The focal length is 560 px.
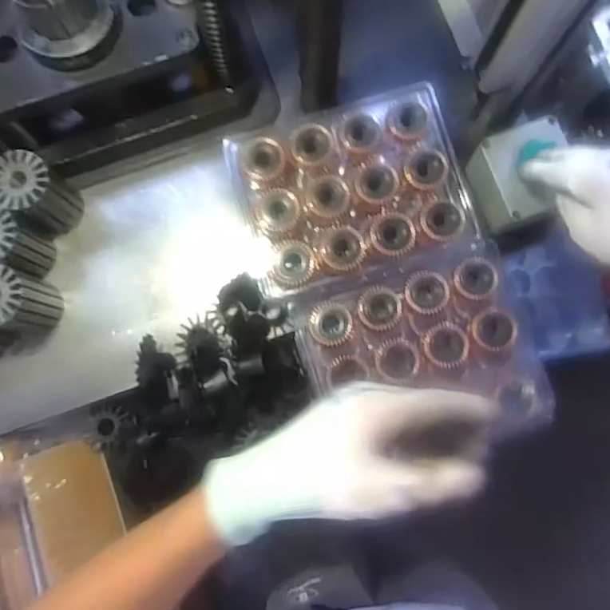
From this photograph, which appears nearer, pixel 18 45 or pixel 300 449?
pixel 300 449

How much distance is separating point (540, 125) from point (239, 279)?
310 millimetres

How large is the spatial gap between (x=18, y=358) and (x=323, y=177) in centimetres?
34.2

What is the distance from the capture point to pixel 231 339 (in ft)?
1.762

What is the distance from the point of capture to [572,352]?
89.0cm

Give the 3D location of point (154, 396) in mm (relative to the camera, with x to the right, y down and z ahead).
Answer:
(-141, 86, 527)

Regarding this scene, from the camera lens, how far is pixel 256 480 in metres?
0.325

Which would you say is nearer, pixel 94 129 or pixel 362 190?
pixel 362 190

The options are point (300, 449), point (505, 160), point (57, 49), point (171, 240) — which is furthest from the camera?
point (171, 240)

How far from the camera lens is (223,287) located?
53.9 cm

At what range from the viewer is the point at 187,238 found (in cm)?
55.6

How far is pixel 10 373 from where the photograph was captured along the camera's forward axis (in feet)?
1.783

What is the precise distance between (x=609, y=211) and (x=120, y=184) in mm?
438

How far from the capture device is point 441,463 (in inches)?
12.50

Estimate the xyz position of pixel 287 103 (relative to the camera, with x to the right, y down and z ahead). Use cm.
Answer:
(-1.8, -20.9, 58.4)

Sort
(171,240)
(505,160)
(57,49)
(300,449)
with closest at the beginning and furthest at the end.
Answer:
(300,449) → (57,49) → (505,160) → (171,240)

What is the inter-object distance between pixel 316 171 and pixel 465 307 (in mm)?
180

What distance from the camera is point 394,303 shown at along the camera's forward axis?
487 mm

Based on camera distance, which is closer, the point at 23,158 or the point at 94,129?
the point at 23,158

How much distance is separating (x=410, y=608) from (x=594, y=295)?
0.554 m

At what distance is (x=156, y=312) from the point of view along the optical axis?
548 mm

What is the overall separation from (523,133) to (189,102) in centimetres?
31.7

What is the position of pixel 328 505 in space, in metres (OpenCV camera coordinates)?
(0.013, 0.111, 0.313)
